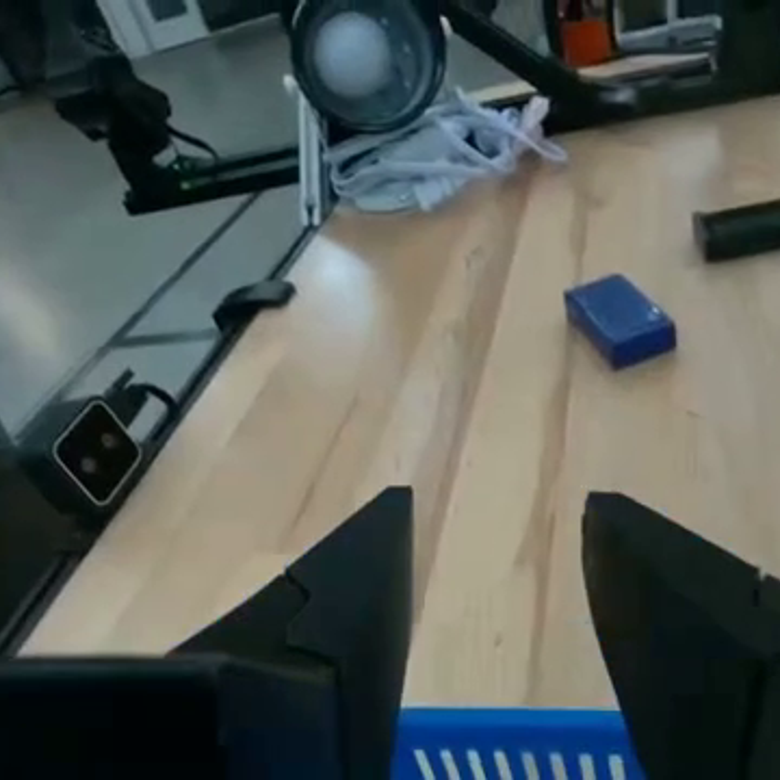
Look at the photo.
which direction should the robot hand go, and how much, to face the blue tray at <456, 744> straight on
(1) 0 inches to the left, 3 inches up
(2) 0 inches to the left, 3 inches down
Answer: 2
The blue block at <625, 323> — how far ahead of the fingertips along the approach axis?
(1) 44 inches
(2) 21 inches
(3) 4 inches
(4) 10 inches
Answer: 4
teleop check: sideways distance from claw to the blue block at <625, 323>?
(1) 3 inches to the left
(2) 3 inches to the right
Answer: 2
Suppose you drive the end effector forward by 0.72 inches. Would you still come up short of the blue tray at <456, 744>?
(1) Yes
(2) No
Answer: 1
